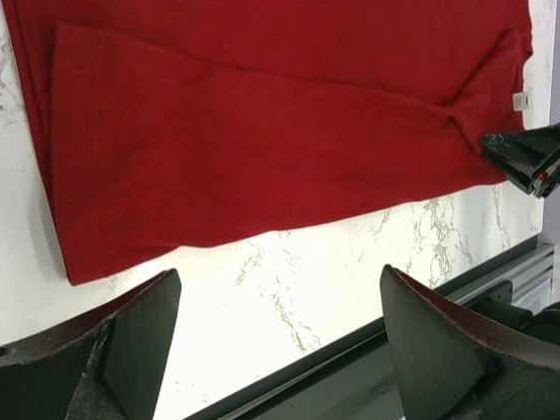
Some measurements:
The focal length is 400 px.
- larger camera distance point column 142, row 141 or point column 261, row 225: Point column 261, row 225
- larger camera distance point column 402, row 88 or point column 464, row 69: Point column 464, row 69
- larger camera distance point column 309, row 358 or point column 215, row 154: Point column 309, row 358
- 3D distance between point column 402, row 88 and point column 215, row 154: 23.3 centimetres
